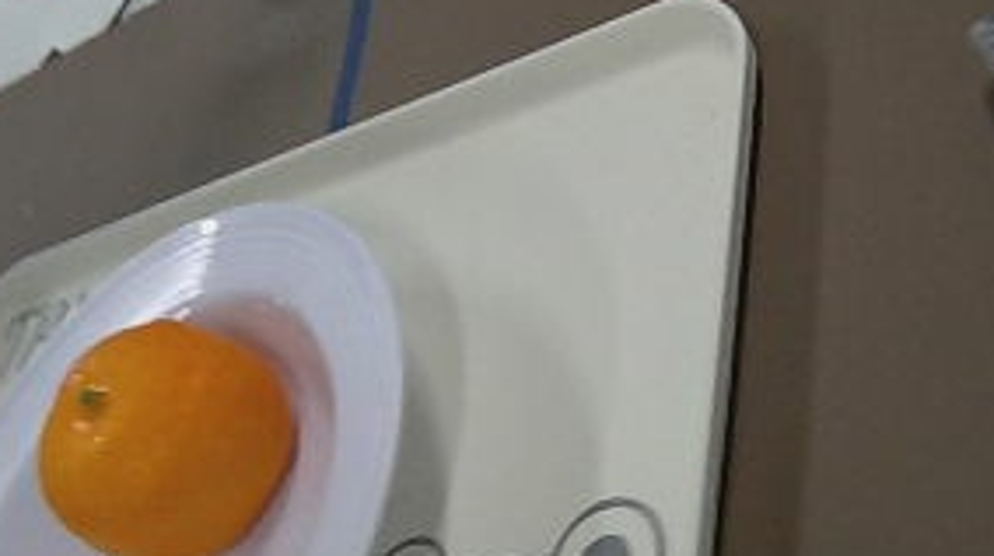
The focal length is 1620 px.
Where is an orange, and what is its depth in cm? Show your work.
Location: (173, 431)
Endpoints: (111, 552), (219, 337)
Size in the image = √((219 − 111)² + (552 − 337)²) = 241 px
True size ≈ 7.2 cm
Distance = focal length × true size ÷ size in the image = 1620 × 7.2 ÷ 241 = 48.4 cm
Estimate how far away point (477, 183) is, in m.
0.524
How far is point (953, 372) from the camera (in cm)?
36.2
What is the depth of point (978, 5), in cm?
41.0
